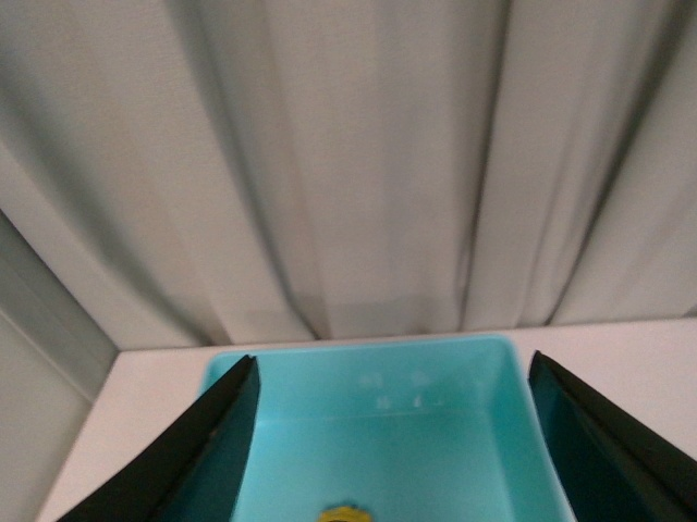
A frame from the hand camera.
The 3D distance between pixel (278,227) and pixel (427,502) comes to 9.9in.
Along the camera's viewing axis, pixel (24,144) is 11.4in out.
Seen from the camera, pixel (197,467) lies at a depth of 2.7in.
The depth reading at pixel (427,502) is 13.5in.
